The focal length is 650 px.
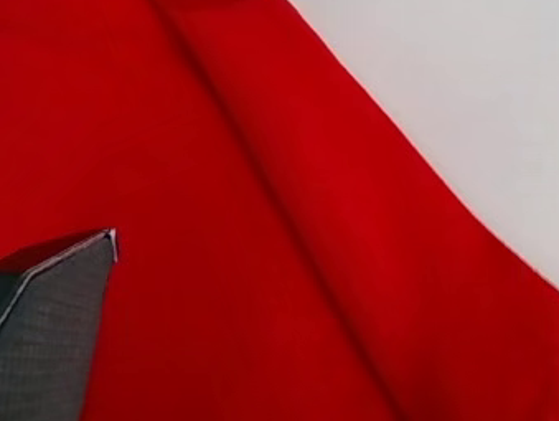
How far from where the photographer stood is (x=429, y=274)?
14.0cm

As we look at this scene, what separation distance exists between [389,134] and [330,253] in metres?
0.04

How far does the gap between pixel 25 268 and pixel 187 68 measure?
0.392 feet

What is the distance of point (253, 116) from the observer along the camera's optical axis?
0.555 ft

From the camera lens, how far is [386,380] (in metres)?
0.13

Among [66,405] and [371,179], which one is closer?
[66,405]

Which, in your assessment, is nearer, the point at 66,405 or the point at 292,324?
the point at 66,405

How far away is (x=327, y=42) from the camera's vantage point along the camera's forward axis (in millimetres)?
205

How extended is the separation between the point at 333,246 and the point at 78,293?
6.9 centimetres

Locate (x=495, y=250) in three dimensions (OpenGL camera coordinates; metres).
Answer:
(0.048, -0.009, -0.140)

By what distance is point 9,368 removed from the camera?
6.8cm

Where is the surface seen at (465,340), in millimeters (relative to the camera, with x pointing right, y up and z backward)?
(37, -26, -129)

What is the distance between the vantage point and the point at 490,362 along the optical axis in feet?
0.41

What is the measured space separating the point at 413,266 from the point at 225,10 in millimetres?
101

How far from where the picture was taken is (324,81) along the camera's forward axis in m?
0.18

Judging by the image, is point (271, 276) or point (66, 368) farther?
point (271, 276)

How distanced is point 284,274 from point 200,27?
8.6cm

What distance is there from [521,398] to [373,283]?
3.7 centimetres

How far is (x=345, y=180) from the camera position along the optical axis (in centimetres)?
15.6

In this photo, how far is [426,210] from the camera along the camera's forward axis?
0.15 meters

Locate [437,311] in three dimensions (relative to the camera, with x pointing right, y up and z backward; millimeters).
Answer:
(33, -21, -134)
